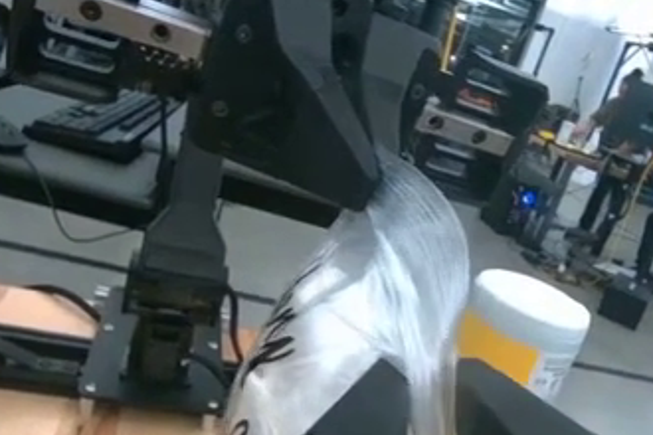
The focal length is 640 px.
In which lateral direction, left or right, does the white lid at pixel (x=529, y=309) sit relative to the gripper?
Going by the photo, right.
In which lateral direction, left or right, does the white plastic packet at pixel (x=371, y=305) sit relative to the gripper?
Going by the photo, left.
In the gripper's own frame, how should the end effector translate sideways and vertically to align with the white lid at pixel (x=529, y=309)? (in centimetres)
It's 11.3 cm right and 16.4 cm down.
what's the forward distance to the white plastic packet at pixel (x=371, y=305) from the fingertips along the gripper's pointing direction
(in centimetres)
2.8 cm ahead.
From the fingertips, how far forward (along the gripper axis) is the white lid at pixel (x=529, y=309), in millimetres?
399 mm ahead.
